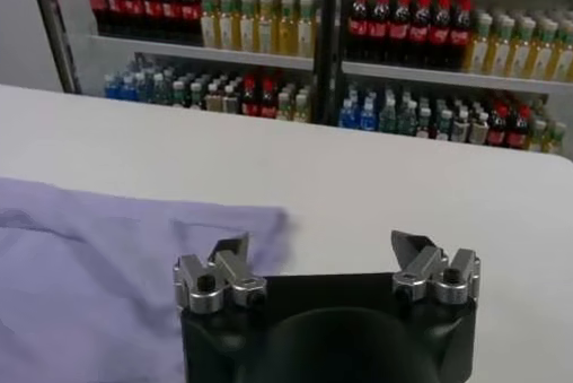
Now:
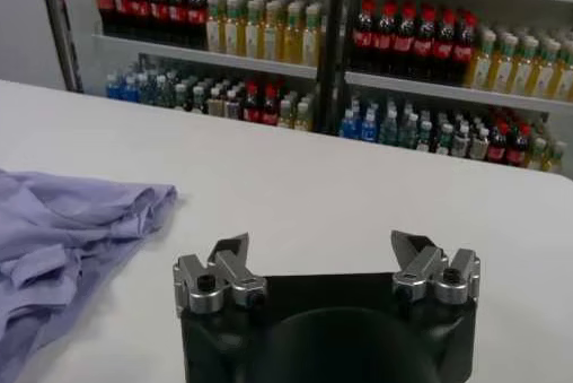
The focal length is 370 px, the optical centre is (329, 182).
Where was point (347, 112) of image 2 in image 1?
[346, 102]
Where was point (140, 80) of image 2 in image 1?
[137, 79]
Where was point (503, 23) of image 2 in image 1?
[499, 5]
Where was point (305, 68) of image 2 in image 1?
[301, 60]
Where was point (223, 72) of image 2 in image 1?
[220, 68]
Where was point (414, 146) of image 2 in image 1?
[414, 133]
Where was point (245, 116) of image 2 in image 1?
[243, 111]
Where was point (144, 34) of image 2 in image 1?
[140, 33]
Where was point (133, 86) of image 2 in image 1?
[131, 85]
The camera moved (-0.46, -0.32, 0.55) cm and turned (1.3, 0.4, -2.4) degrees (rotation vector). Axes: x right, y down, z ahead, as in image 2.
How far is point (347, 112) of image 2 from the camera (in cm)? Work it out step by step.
In image 1: (346, 102)
Lens distortion: small
Without the rotation = (346, 102) rotated by (-1.3, -0.4, 2.4) degrees = (346, 111)
Parallax in x = 346 - 347 = -1 px, too small to triangulate
Estimated depth ≈ 145.0 cm
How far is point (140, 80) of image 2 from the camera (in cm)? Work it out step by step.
In image 1: (137, 79)
Lens distortion: small
Without the rotation = (137, 79) rotated by (-1.3, -0.4, 2.4) degrees = (139, 80)
Parallax in x = 139 - 140 = -1 px, too small to triangulate
Estimated depth ≈ 145.6 cm
